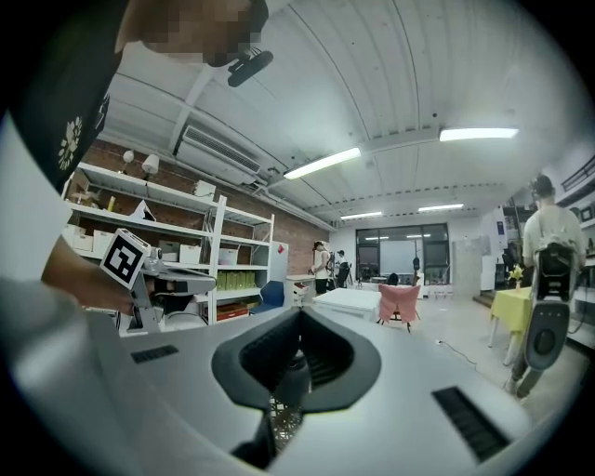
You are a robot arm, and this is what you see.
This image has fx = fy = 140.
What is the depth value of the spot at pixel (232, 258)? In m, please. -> 1.91m.
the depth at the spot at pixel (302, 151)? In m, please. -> 2.03m.
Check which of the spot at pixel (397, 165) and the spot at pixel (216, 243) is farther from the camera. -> The spot at pixel (397, 165).
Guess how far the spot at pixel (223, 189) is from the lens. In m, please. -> 2.43m.
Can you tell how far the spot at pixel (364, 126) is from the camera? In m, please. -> 1.45m.
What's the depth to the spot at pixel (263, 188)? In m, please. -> 2.63m.
